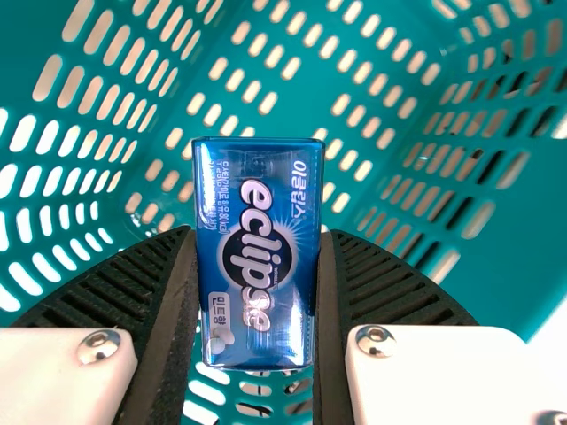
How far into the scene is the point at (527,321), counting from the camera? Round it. 6 in
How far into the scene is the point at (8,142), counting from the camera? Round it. 7 in
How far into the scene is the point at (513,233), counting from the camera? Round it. 7 in
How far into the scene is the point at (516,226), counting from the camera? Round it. 7 in
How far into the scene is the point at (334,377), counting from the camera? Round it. 3 in
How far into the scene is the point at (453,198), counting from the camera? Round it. 9 in
